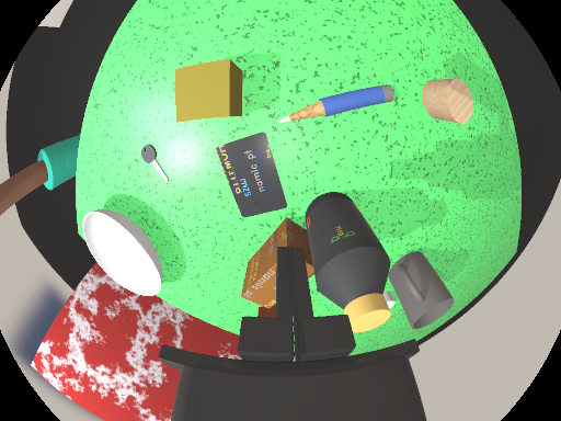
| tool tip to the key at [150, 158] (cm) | 19.6 |
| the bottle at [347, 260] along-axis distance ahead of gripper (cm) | 1.6 |
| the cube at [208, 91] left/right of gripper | left |
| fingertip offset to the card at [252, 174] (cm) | 3.2 left, 0.6 up and 11.6 forward |
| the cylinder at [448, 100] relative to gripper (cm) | 15.5 right, 10.6 up and 7.1 forward |
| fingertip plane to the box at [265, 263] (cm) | 7.1 |
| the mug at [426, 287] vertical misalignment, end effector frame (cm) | 11.4 down |
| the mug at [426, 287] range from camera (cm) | 18.6 |
